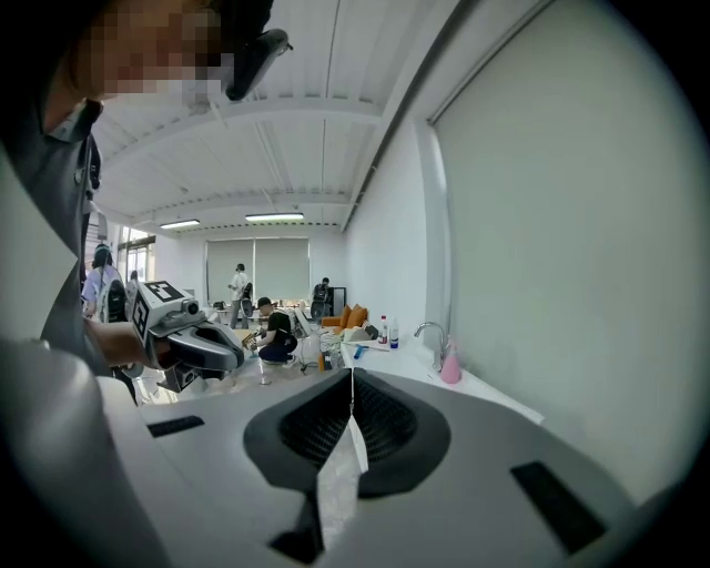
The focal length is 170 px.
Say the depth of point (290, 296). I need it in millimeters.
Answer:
Around 4417 mm
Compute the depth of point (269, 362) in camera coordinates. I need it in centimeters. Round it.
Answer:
Around 218 cm
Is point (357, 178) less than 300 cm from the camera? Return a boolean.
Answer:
True
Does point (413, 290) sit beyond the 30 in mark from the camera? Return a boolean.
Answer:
True
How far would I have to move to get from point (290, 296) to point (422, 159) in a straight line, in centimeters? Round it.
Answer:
Around 427 cm
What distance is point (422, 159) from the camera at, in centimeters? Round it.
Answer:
Around 96 cm
